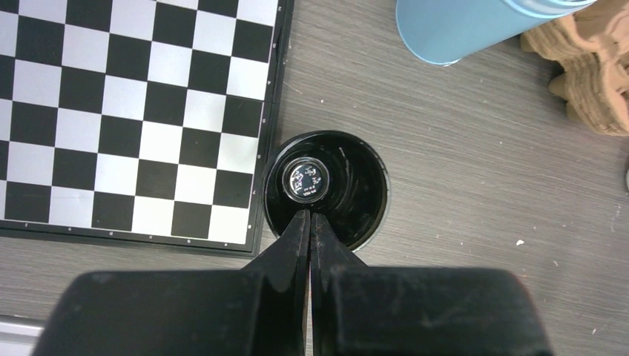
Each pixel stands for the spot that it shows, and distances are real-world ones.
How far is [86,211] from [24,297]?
0.11m

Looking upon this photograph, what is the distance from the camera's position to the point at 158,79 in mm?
293

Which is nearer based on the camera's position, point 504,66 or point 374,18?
point 374,18

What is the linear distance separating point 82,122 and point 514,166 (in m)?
0.47

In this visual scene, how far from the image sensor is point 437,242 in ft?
1.26

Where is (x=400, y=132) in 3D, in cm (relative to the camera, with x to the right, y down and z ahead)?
(9.8, -5.4, 36.1)

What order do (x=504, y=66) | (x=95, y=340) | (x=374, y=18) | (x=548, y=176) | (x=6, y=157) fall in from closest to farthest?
1. (x=95, y=340)
2. (x=6, y=157)
3. (x=374, y=18)
4. (x=504, y=66)
5. (x=548, y=176)

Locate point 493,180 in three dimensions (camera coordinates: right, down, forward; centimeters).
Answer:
(21.9, 0.1, 38.9)

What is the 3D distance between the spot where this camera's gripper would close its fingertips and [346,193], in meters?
0.10

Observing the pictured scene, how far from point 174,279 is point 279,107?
314mm

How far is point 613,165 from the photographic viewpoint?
1.371 ft

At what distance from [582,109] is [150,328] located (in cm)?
44.4

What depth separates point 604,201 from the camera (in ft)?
1.38

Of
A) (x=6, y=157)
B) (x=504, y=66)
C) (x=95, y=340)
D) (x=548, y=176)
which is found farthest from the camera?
(x=548, y=176)

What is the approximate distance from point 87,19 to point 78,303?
0.34 meters

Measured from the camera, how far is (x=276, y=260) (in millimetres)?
87

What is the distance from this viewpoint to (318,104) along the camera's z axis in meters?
0.34

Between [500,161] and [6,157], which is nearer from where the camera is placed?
[6,157]

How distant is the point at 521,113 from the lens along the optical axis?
15.20 inches

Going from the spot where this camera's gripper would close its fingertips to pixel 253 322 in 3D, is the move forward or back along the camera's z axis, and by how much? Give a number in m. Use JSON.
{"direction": "back", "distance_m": 0.114}

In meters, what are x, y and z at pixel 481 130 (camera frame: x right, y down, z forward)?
(0.199, -0.059, 0.379)

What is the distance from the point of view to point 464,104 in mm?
372

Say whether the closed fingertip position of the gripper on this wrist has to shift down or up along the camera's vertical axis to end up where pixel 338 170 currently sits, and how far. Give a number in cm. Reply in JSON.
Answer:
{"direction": "up", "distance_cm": 2.5}

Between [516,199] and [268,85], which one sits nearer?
[268,85]

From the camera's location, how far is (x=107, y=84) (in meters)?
0.29

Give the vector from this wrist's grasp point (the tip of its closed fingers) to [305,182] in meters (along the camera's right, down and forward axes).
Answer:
(-0.004, -0.016, 0.105)

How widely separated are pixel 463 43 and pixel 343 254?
0.29 meters
